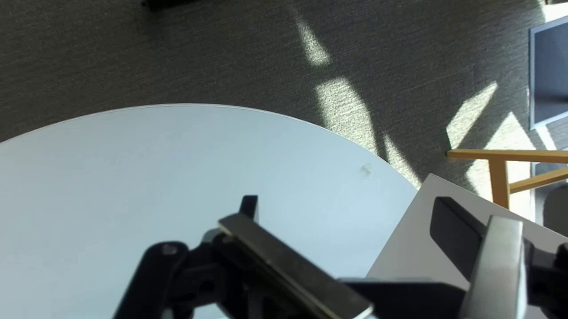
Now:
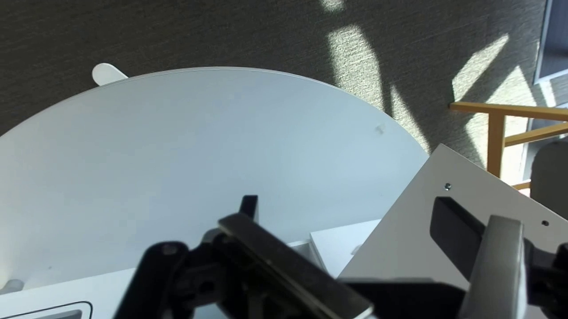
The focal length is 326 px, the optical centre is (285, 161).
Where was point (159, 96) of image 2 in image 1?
[111, 138]
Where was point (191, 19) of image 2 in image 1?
[178, 76]
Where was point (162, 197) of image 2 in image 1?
[114, 257]
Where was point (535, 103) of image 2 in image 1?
[535, 148]
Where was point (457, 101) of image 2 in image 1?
[454, 148]
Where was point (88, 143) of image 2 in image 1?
[26, 194]
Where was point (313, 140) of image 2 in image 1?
[291, 185]
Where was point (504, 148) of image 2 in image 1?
[510, 195]
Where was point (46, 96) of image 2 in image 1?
hidden
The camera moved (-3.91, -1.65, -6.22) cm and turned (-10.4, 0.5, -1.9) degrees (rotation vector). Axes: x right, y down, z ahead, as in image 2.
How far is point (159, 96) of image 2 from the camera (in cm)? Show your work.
In image 1: (111, 138)
Lens distortion: small
Corrected for the turn = (111, 138) rotated by (10.4, -0.5, 1.9) degrees = (104, 71)
Disparity in x = 104 − 159 = -55 px
Pixels from centre = 104 − 285 = -181 px
Depth = (focal length × move right − pixels from centre × move ahead) / disparity = (326 × (-3.91) − (-181) × (-6.22)) / (-55) = (-1274.66 − 1125.82) / (-55) = -2400.48 / (-55) = 43.6 cm
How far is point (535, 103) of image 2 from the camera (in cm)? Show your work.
In image 1: (535, 148)
Lens distortion: small
Corrected for the turn = (535, 148) rotated by (10.4, -0.5, 1.9) degrees = (537, 96)
Disparity in y = 96 − 103 = -7 px, too small to triangulate
Depth by eye ≈ 157.5 cm
